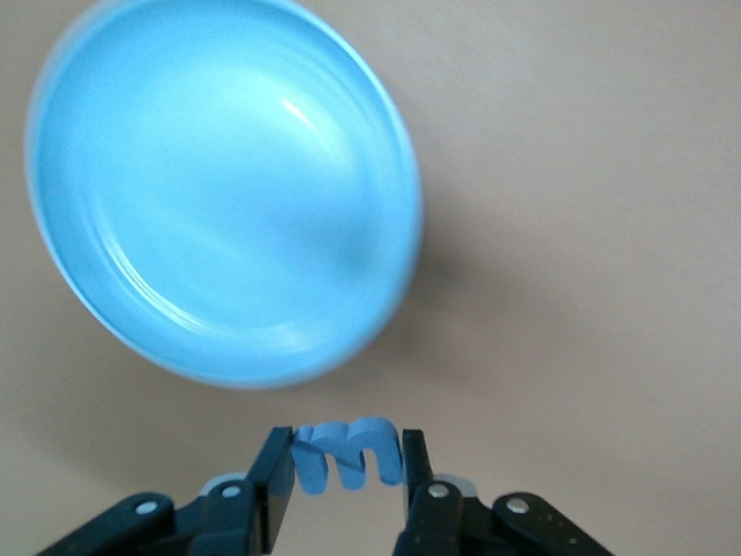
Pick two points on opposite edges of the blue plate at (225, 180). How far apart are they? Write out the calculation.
True span ≈ 19.5 cm
Opposite edges: (30, 194), (419, 194)
Apparent span = 419 - 30 = 389 px
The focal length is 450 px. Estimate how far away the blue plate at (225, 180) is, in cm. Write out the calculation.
Depth = focal length * true span / apparent span = 450 * 19.5 / 389 = 22.6 cm
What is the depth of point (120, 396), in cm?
29.4
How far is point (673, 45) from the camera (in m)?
0.21
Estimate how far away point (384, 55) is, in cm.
21.8
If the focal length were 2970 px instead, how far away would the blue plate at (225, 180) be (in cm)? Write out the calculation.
Depth = focal length * true span / apparent span = 2970 * 19.5 / 389 = 148.9 cm
